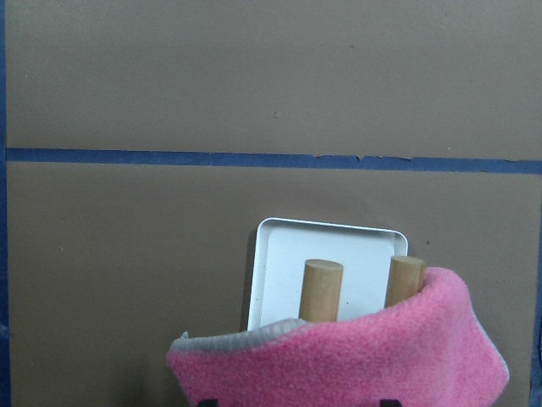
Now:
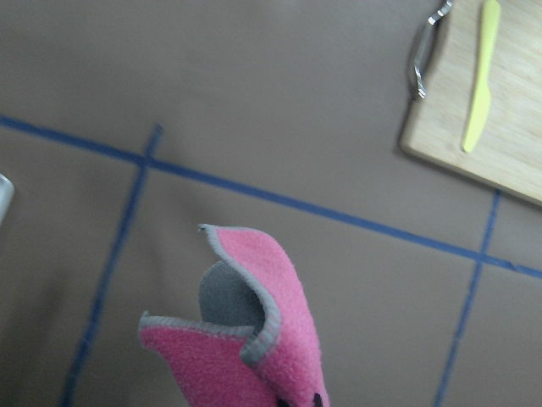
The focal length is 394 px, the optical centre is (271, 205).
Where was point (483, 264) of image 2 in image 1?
out of view
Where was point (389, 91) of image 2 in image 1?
out of view
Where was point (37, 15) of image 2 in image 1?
[381, 22]
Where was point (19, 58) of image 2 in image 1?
[374, 83]
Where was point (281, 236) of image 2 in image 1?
out of view
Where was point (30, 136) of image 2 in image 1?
[407, 174]
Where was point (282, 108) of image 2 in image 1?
out of view
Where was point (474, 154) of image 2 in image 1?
out of view
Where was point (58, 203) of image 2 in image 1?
[457, 249]
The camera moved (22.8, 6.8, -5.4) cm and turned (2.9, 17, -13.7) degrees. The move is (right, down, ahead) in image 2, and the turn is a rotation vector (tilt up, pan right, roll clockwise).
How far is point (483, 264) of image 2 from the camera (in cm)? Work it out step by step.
In image 1: out of view, so can't triangulate
Depth ~ 47.1 cm
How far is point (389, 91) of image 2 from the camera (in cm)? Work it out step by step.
In image 1: out of view, so can't triangulate
Depth ~ 43.4 cm
